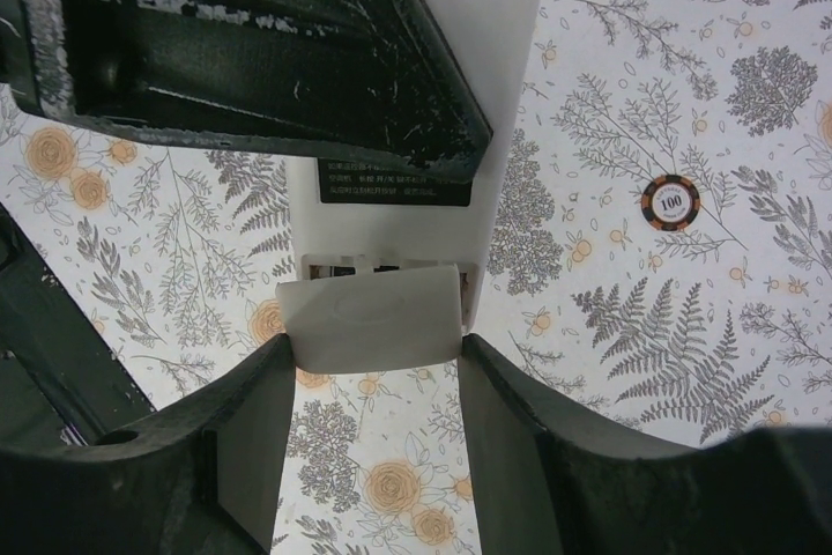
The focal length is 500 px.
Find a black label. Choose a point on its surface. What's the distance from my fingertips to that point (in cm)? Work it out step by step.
Where the fingertips would meet: pixel (376, 344), depth ≈ 14.9 cm
Black label: pixel (355, 184), depth ≈ 11.9 cm
Forward = object depth − fingertip depth = 11.9 − 14.9 = -3.0 cm
Right of the fingertips ≈ -0.5 cm
Down from the fingertips ≈ -4.2 cm
Total distance = √(forward² + right² + down²) = √((-3.0)² + (-0.5)² + (-4.2)²) = 5.2 cm
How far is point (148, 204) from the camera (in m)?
0.370
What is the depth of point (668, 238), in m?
0.351
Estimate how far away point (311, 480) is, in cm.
37.0
